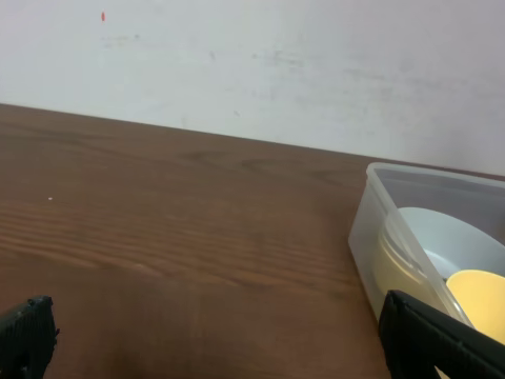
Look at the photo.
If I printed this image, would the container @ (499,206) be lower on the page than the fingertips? No.
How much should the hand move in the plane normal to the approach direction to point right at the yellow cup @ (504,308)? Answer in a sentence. The sideways and vertical offset from the gripper's axis to the yellow cup @ (504,308) is 0.207 m right and 0.107 m down.
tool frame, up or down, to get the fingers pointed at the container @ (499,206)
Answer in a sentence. In the gripper frame, pointing straight at the container @ (499,206) requires the gripper to move down.
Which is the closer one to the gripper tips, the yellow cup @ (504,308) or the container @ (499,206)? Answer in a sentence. Of the container @ (499,206) and the yellow cup @ (504,308), the fingertips are closer to the yellow cup.
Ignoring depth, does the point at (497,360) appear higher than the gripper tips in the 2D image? No.
